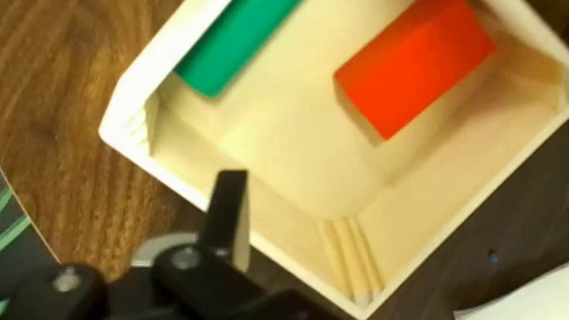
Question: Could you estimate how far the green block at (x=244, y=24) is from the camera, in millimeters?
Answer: About 250 mm.

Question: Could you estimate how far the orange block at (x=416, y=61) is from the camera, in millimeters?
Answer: About 272 mm.

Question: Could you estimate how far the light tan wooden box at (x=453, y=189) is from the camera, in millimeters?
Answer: About 273 mm.

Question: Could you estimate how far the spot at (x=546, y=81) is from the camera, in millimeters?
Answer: About 253 mm.

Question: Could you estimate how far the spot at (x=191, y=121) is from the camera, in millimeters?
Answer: About 295 mm.

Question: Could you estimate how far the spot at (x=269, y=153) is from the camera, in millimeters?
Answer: About 306 mm.

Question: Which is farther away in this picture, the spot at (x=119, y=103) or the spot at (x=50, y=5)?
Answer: The spot at (x=50, y=5) is the farther one.

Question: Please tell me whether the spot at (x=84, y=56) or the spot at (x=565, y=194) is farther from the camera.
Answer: The spot at (x=565, y=194) is farther.

